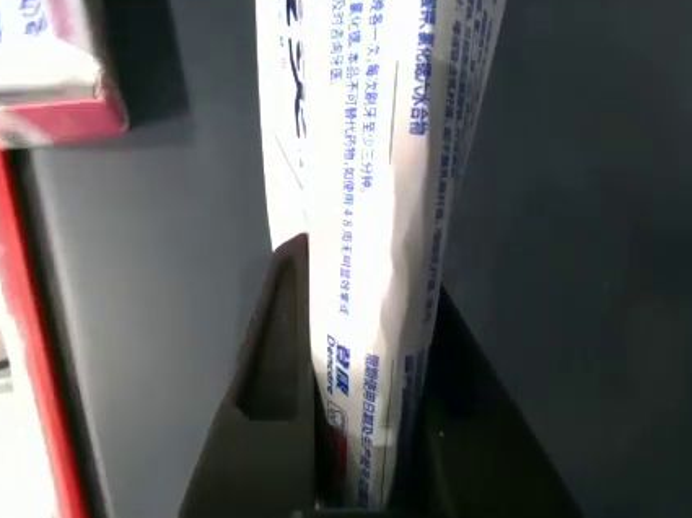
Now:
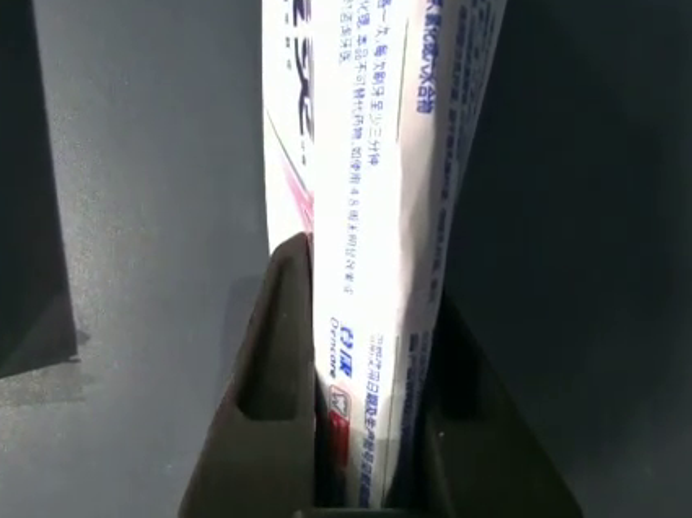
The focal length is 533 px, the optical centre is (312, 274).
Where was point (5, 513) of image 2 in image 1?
[146, 238]
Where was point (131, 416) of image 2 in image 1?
[233, 158]
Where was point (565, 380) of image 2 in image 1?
[538, 130]
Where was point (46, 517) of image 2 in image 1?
[176, 240]
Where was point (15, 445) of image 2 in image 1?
[150, 182]
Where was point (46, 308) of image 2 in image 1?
[167, 75]
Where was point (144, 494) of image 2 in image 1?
[247, 221]
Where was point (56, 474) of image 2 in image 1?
[181, 206]
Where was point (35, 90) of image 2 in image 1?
out of view
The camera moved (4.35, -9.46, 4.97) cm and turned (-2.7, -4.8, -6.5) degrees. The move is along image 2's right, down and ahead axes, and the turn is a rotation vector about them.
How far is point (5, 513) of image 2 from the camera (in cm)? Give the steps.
In image 1: (146, 238)
Lens distortion: small
Corrected for the turn = (146, 238) rotated by (2.7, 4.8, 6.5) degrees = (199, 198)
Shift in y = 198 - 513 = -315 px
Pixels from centre = 198 - 274 = -76 px
Depth = (focal length × move down - pixels from centre × move ahead) / shift = (533 × (-9.46) - (-76) × 4.97) / (-315) = (-5042.18 - (-377.72)) / (-315) = -4664.46 / (-315) = 14.8 cm
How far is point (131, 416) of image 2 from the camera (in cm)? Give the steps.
In image 1: (233, 158)
Lens distortion: small
Corrected for the turn = (233, 158) rotated by (2.7, 4.8, 6.5) degrees = (293, 127)
Shift in y = 127 - 416 = -289 px
Pixels from centre = 127 - 274 = -147 px
Depth = (focal length × move down - pixels from centre × move ahead) / shift = (533 × (-9.46) - (-147) × 4.97) / (-289) = (-5042.18 - (-730.59)) / (-289) = -4311.59 / (-289) = 14.9 cm
